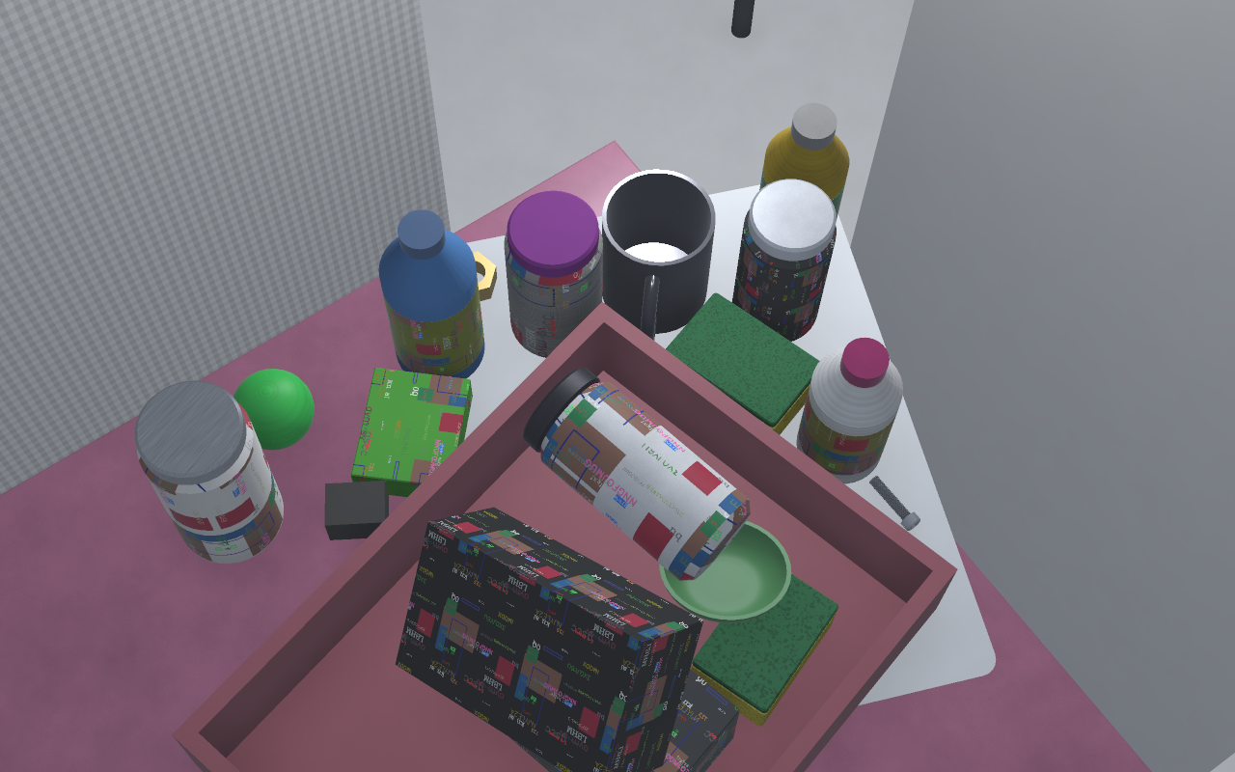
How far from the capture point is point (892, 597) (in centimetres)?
115.3

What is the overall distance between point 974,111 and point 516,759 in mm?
729

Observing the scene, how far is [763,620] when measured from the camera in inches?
43.52

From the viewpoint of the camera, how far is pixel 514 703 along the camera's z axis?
0.980 meters

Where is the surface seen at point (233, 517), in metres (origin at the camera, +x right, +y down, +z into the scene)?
(-0.248, 0.085, 1.094)

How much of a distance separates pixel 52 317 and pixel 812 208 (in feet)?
2.729

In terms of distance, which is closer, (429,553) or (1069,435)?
(429,553)

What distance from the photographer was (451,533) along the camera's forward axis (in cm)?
100.0

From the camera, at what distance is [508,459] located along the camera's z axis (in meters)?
1.183

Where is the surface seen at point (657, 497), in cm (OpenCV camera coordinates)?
(2.5, 6.9, 105.6)

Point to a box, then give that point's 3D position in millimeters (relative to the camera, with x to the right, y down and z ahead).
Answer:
(410, 427), at (-143, 29, 1178)

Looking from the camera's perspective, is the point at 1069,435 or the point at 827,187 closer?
the point at 827,187

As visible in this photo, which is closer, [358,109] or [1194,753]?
[358,109]

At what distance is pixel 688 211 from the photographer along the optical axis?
122.4 centimetres

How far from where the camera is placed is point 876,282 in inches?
72.25

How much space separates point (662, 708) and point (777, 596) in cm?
15.1

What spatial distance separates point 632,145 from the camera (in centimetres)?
232.7

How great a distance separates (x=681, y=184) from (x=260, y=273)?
0.722 m
